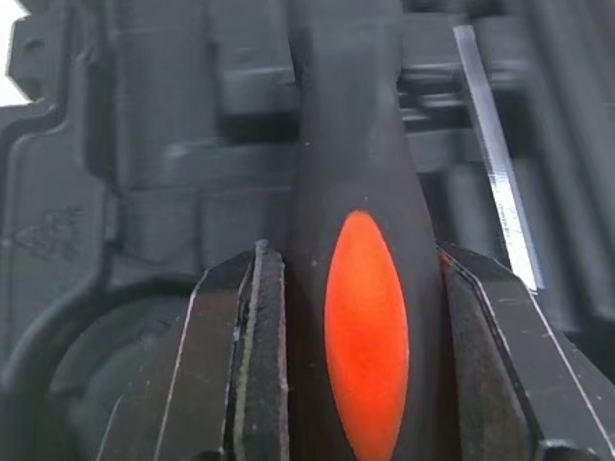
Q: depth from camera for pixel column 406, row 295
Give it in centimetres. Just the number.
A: 7.6
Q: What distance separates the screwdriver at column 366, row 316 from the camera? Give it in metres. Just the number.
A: 0.075
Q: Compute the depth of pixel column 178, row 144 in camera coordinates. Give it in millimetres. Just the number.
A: 147
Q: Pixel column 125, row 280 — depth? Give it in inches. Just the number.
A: 5.0
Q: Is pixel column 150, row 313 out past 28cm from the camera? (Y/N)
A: N.
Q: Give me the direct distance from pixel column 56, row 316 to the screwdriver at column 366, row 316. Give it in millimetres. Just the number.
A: 79
